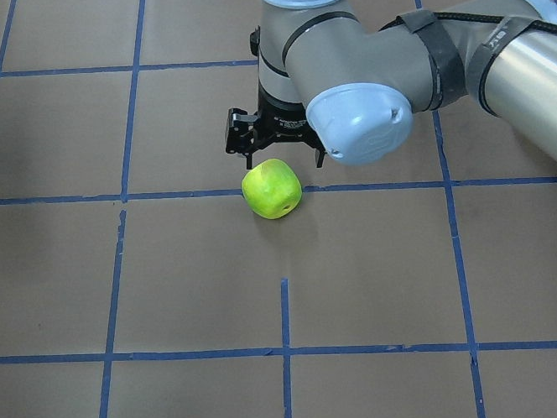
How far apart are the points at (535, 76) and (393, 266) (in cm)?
45.8
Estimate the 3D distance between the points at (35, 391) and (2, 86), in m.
0.516
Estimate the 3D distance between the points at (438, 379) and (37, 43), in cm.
85.5
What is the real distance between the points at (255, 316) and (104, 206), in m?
0.292
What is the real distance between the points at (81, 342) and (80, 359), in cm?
2.3
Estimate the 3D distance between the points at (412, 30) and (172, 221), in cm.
50.4
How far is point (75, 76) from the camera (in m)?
0.995
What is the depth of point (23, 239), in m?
0.875
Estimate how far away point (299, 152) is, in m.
0.908
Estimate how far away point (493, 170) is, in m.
0.879
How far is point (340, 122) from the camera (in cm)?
45.3
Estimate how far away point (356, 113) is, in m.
0.446
